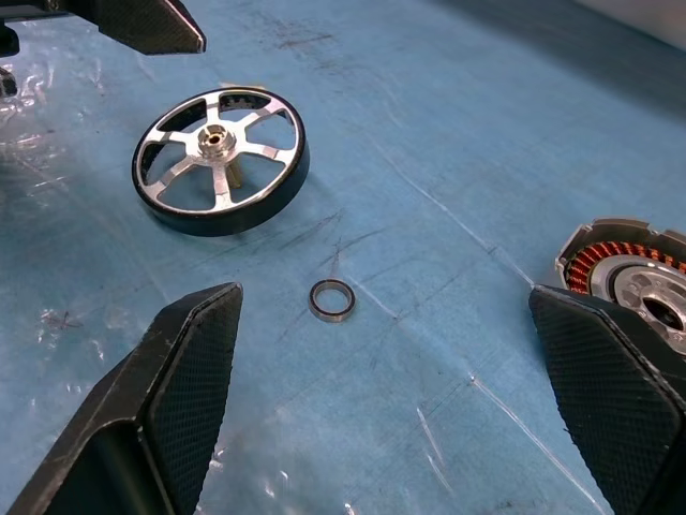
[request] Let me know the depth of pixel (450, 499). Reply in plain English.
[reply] Its depth is about 139 mm.
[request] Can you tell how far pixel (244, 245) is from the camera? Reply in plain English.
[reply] The depth is 197 mm.
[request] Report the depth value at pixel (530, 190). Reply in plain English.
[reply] About 256 mm.
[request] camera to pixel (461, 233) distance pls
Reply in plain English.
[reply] It's about 223 mm away.
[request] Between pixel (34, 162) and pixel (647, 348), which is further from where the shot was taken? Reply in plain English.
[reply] I think pixel (34, 162).
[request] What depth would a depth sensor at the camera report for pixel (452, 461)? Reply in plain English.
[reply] Approximately 147 mm.
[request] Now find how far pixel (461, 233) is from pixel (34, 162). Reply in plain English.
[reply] Roughly 225 mm.
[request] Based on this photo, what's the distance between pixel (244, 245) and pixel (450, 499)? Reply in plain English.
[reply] Just about 131 mm.
